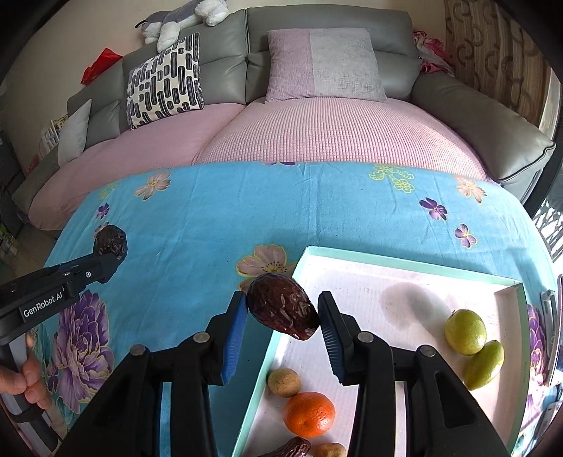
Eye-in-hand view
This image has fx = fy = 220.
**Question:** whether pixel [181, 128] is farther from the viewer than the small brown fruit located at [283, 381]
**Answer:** yes

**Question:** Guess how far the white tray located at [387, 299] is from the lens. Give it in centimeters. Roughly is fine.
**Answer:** 19cm

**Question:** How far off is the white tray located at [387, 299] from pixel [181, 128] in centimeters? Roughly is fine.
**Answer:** 72cm

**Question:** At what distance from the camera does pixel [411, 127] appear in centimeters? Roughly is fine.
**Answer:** 41cm

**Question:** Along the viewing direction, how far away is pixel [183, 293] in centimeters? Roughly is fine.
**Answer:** 22cm

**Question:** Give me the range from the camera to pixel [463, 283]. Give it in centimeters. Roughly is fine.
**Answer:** 17cm

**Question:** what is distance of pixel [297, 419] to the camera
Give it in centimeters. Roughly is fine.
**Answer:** 11cm

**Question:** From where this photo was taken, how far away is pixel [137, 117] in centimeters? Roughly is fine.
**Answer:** 65cm

